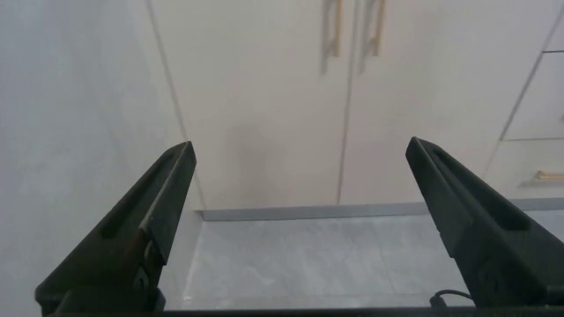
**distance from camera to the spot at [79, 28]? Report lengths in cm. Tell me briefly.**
Approximately 43.3 centimeters.

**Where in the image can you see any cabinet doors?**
[356, 88]

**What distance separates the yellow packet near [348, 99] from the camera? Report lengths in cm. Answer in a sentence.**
I can't find the yellow packet in this picture.

